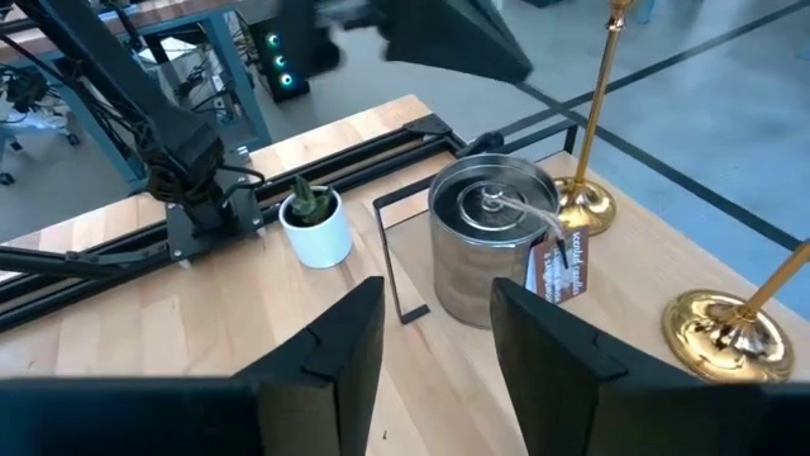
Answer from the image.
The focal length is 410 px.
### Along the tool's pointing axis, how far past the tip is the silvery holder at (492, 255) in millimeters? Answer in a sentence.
The axial distance from the jaws to the silvery holder at (492, 255) is 107 millimeters.

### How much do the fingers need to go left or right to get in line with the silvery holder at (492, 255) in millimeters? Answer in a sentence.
Measured sideways from the fingers, the position of the silvery holder at (492, 255) is 38 millimeters right.

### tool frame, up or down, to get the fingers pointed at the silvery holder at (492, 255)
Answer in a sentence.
In the gripper frame, the vertical direction toward the silvery holder at (492, 255) is down.

